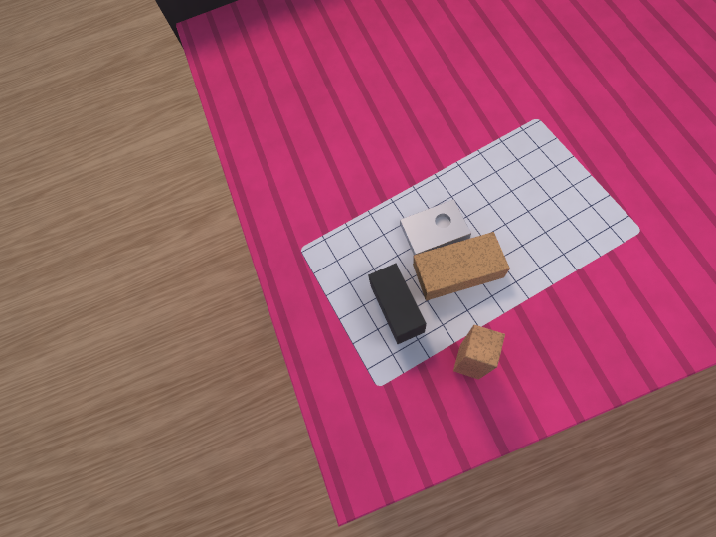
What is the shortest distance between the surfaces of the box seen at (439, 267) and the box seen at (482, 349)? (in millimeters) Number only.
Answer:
66
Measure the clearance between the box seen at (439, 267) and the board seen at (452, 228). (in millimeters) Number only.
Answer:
8
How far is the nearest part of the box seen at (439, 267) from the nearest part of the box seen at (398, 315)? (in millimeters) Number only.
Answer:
19
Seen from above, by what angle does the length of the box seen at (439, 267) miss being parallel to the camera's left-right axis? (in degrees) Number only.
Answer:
16
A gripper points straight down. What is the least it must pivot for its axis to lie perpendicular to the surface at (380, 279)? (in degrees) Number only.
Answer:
0
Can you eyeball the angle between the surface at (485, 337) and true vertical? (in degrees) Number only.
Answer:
90
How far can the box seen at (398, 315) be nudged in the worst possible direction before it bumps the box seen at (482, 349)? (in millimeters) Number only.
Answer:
46
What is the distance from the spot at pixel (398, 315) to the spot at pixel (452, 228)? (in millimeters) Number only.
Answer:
152
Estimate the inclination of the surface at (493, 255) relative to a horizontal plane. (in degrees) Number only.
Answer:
0
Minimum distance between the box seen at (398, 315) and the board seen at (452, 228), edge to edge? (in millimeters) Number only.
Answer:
35
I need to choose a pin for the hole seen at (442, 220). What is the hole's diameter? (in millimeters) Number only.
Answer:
22
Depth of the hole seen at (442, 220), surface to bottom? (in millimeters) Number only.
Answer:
9
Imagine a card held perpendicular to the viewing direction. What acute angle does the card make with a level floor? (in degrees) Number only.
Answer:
21
